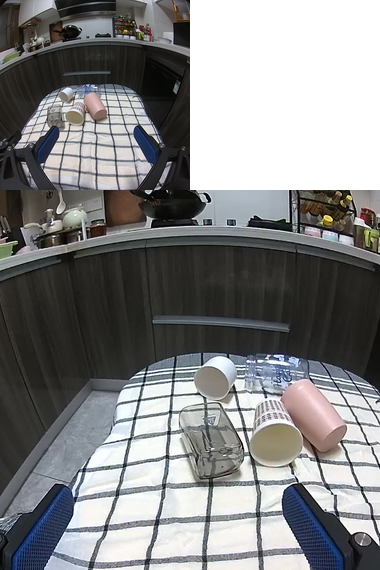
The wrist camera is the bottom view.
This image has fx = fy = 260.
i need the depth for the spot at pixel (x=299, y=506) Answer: It's roughly 8.6 cm from the lens.
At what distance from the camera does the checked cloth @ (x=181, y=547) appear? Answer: Roughly 23.1 cm from the viewpoint.
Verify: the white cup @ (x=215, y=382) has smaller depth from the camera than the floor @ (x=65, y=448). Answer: yes
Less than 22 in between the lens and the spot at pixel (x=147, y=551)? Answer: yes
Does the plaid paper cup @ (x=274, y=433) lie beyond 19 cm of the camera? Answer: yes
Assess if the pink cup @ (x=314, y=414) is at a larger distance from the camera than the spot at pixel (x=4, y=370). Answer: no
